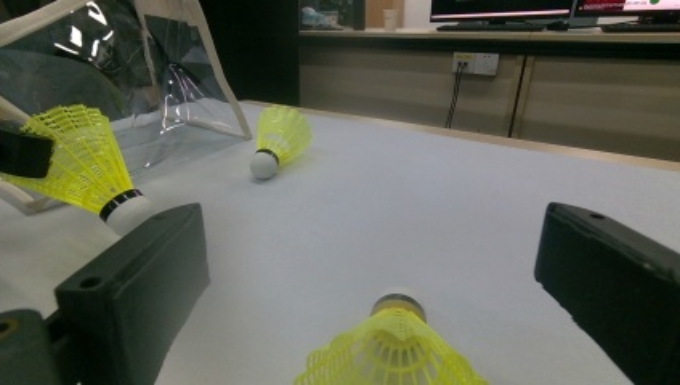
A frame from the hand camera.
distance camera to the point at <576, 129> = 51.6 inches
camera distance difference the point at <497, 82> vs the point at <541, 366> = 48.3 inches
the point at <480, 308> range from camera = 7.6 inches
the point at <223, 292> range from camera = 8.2 inches
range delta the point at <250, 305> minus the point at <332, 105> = -64.8 inches
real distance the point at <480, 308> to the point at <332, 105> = 68.4 inches
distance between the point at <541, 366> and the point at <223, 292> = 6.7 inches
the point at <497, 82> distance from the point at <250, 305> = 57.5 inches
